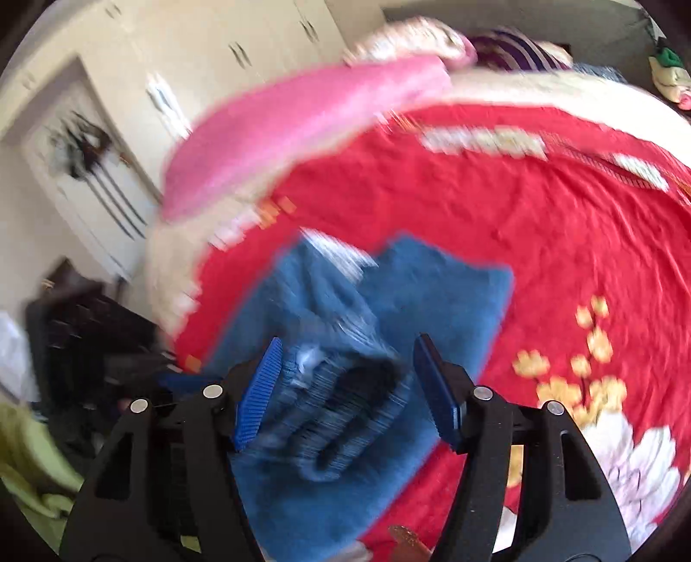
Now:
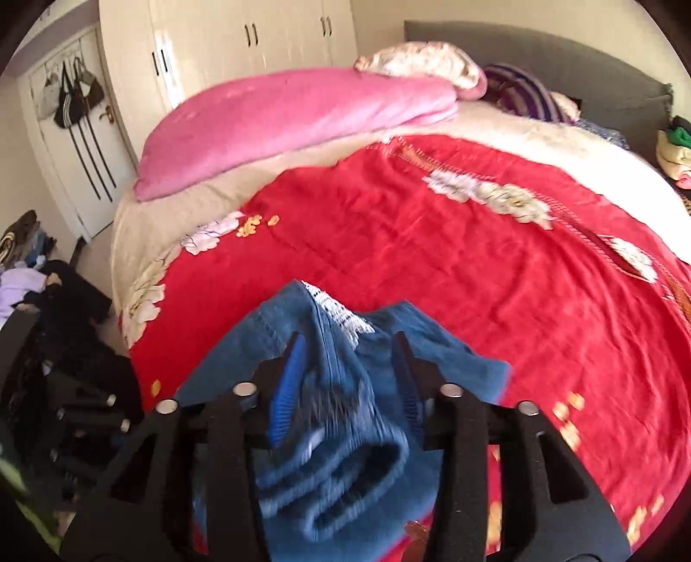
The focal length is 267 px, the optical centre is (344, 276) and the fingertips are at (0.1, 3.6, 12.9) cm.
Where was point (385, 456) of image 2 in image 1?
[389, 373]
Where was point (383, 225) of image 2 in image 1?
[383, 186]
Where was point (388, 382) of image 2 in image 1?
[391, 301]
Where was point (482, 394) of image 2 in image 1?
[484, 297]
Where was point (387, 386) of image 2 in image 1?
[390, 305]
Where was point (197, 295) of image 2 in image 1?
[232, 282]
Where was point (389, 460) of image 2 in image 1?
[395, 378]
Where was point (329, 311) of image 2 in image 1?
[334, 255]
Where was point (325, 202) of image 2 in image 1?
[332, 181]
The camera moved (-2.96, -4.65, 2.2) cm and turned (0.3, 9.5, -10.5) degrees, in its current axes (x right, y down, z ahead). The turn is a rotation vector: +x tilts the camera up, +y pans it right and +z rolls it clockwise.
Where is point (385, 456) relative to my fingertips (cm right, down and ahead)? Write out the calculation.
In image 1: (389, 373)
Lens distortion: too large to triangulate
Depth by eye ≈ 11.7 cm
Right of the camera ≈ 2.2 cm
Down from the camera ≈ 9.6 cm
From the fingertips = (right, down, depth) − fingertips = (2.2, 9.6, 11.7) − (0.1, 3.6, 12.9) = (2.1, 6.0, -1.2) cm
Between the fingers? no
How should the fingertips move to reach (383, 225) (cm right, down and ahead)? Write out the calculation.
In image 1: (383, 186)
Lens distortion: too large to triangulate
Depth by eye ≈ 30.2 cm
Right of the camera = (x − centre x) × depth / focal length = (383 − 344) × 30.2 / 267 = 4.4 cm
Down from the camera = (y − centre y) × depth / focal length = (225 − 276) × 30.2 / 267 = -5.8 cm
From the fingertips = (right, down, depth) − fingertips = (4.4, -5.8, 30.2) − (0.1, 3.6, 12.9) = (4.3, -9.4, 17.3) cm
Between the fingers? no
